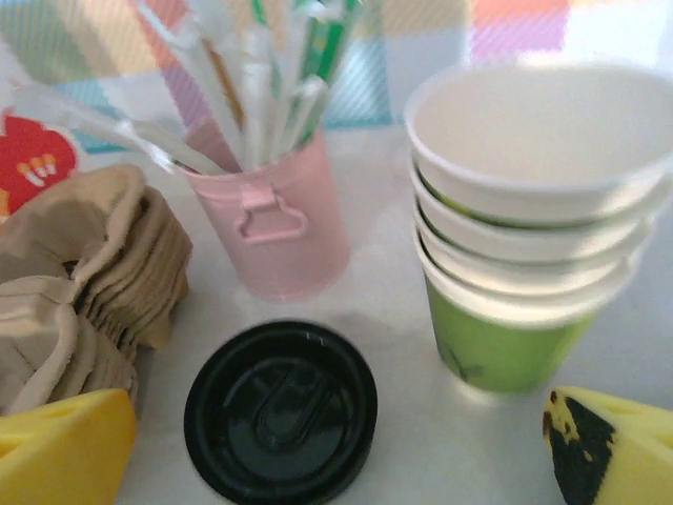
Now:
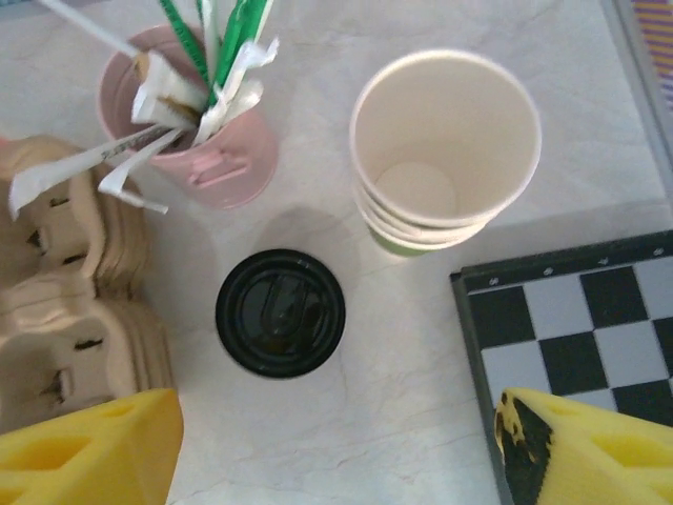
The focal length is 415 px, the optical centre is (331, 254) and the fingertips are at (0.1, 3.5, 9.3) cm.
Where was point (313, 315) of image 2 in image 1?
[327, 424]
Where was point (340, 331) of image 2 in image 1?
[360, 457]
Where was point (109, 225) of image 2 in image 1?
[136, 240]
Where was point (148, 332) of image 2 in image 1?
[106, 378]
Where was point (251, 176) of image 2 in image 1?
[307, 250]
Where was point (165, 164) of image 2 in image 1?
[213, 194]
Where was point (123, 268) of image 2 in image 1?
[126, 302]
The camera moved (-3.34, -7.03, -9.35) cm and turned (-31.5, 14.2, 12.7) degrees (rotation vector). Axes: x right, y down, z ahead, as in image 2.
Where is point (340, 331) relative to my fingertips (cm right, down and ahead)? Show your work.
Same point in image 1: (360, 457)
Lens distortion: small
Corrected for the turn = (360, 457) rotated by (31.5, -14.2, -12.7) degrees = (273, 217)
Parallax in y = 217 - 331 = -114 px
Pixels from centre = 217 - 254 = -37 px
Depth = (focal length * move down - pixels from centre * move ahead) / parallax = (415 * (-7.03) - (-37) * (-9.35)) / (-114) = (-2917.45 - 345.95) / (-114) = -3263.4 / (-114) = 28.6 cm
Right of the camera = (x - centre x) * depth / focal length = (340 - 331) * 28.6 / 415 = 0.6 cm
Down from the camera = (y - centre y) * depth / focal length = (331 - 254) * 28.6 / 415 = 5.3 cm
From the fingertips = (right, down, depth) - fingertips = (0.6, 5.3, 28.6) - (0.1, 3.5, 9.3) = (0.5, 1.8, 19.3) cm
Is that point where the fingertips would close? no
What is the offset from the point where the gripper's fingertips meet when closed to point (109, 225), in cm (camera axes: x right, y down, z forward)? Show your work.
Same point in image 1: (136, 240)
Lens distortion: small
Corrected for the turn = (136, 240) rotated by (31.5, -14.2, -12.7) degrees = (-92, 33)
Parallax in x = -92 - 109 = -201 px
Pixels from centre = -92 - 331 = -423 px
Depth = (focal length * move right - pixels from centre * move ahead) / parallax = (415 * (-3.34) - (-423) * (-9.35)) / (-201) = (-1386.1 - 3955.05) / (-201) = -5341.15 / (-201) = 26.6 cm
Right of the camera ≈ -14.4 cm
Down from the camera ≈ -1.8 cm
From the fingertips = (right, down, depth) - fingertips = (-14.4, -1.8, 26.6) - (0.1, 3.5, 9.3) = (-14.5, -5.3, 17.3) cm
Is that point where the fingertips would close? no
